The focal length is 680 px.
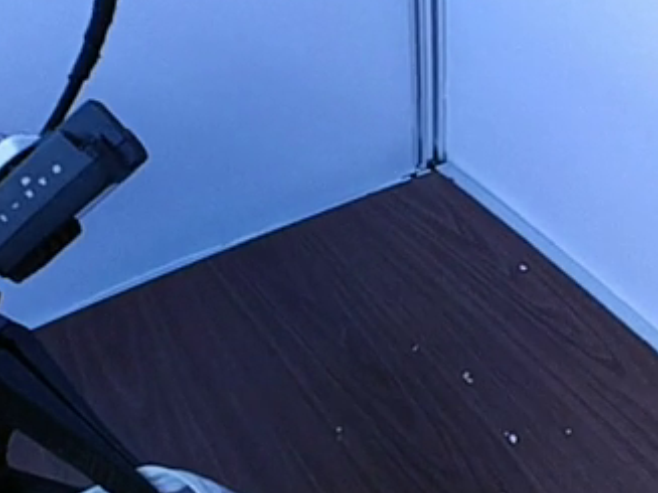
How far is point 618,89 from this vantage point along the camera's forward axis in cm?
56.8

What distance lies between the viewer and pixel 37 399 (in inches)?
7.28

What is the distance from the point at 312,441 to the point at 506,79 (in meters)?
0.433

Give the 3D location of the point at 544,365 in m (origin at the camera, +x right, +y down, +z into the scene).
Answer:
(0.191, 0.103, 0.579)

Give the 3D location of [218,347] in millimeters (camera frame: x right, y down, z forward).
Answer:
(-104, 94, 630)

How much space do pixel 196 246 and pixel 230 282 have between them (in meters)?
0.107

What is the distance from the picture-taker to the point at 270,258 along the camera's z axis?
0.729m

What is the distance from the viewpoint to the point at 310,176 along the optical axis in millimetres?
832

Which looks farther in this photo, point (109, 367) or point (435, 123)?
point (435, 123)

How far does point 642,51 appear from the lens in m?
0.527

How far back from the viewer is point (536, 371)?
1.885ft

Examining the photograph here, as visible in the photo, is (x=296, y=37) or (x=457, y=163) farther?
(x=457, y=163)

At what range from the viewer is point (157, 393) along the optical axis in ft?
1.938

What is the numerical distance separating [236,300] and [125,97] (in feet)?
0.772

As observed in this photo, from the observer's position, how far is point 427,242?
0.727m

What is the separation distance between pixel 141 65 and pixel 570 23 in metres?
0.413

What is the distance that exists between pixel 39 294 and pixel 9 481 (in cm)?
51.6

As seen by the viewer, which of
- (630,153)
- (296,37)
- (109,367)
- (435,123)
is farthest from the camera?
(435,123)

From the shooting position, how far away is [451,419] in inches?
21.39

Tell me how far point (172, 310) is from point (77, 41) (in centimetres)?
28.4

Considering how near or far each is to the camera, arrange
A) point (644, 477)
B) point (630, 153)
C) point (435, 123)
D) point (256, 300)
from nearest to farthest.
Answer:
point (644, 477) < point (630, 153) < point (256, 300) < point (435, 123)

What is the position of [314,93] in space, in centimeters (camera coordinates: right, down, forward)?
(-1.6, -17.6, 77.5)

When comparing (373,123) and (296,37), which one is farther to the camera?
(373,123)
